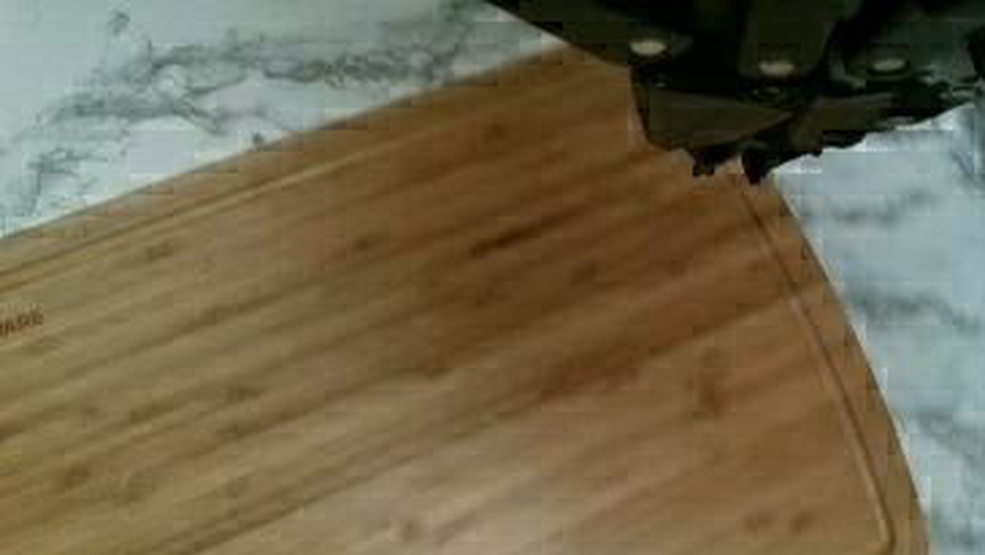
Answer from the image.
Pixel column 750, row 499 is 17 millimetres above the counter.
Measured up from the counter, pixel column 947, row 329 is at 0 millimetres.
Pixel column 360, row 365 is 17 millimetres above the counter.
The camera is 383 millimetres above the counter.
